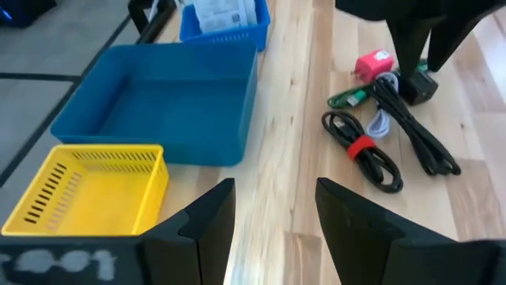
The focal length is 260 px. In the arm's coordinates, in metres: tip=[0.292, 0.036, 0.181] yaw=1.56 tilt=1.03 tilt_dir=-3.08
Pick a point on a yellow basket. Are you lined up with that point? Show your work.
Yellow basket: pixel (93, 195)
Going straight down, the gripper lands at: (288, 279)
Offset right in the picture ≈ -0.248 m
Offset up in the picture ≈ 0.103 m
Picture right, in the arm's axes = (cos(yaw), sin(yaw)) = (cos(1.56), sin(1.56)) = (0.011, 1.000)
Picture up, in the arm's axes = (-sin(yaw), cos(yaw)) = (-1.000, 0.011)
Move = offset right · picture right + offset up · picture up = -0.248 · (0.011, 1.000) + 0.103 · (-1.000, 0.011) = (-0.106, -0.247) m
New position = tip + move = (0.292, 0.036) + (-0.106, -0.247) = (0.186, -0.211) m
Length of the move = √((-0.106)² + (-0.247)²) = 0.269 m
Lined up (within 0.02 m)? 0.269 ≥ 0.02, so no
